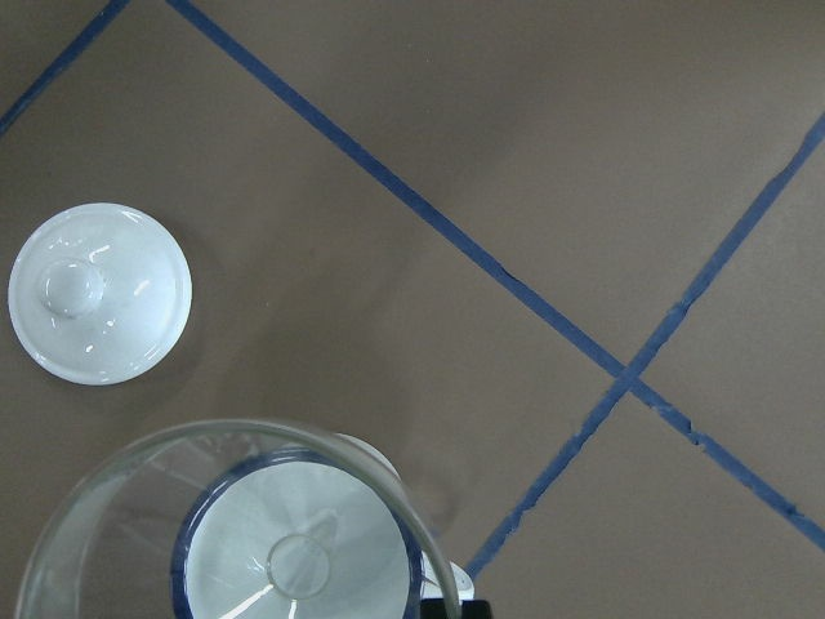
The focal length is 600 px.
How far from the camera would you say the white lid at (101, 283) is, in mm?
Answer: Approx. 346 millimeters.
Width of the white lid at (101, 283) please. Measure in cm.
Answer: Approx. 10.6 centimeters.
